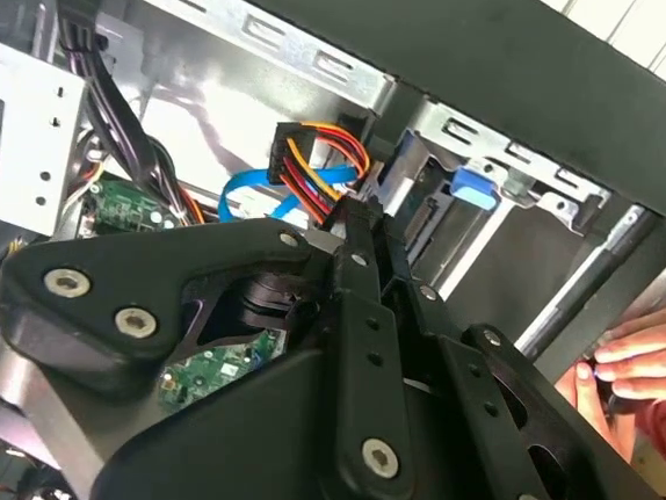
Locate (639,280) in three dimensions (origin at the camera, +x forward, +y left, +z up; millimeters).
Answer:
(181, -122, -12)

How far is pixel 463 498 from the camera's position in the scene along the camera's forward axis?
7.0 centimetres

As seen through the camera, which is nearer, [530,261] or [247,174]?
[247,174]

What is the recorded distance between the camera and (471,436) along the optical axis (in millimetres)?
75

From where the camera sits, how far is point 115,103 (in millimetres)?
181

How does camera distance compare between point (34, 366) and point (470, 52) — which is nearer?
point (34, 366)

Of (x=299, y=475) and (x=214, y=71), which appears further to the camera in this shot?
(x=214, y=71)

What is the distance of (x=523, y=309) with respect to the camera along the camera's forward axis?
8.53 inches

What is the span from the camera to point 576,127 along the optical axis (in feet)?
0.489

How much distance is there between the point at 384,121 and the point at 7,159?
0.413ft

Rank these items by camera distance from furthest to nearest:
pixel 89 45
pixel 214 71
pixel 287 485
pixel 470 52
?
pixel 214 71 > pixel 89 45 > pixel 470 52 > pixel 287 485

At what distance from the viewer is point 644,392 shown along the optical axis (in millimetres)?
381

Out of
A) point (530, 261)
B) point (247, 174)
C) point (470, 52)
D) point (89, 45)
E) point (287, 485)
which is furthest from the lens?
point (530, 261)

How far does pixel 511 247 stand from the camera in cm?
26.3

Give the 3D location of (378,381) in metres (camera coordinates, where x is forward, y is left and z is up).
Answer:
(0.076, -0.008, -0.022)

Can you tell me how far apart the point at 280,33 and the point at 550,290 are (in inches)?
5.97

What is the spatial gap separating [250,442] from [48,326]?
0.032 meters

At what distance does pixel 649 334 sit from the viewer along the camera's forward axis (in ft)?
1.263

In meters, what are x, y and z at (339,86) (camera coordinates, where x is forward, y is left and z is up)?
(0.143, -0.002, 0.051)

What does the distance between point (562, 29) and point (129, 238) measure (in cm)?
13.1

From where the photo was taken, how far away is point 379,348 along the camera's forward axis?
0.276 feet

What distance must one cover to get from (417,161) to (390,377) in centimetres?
12.4
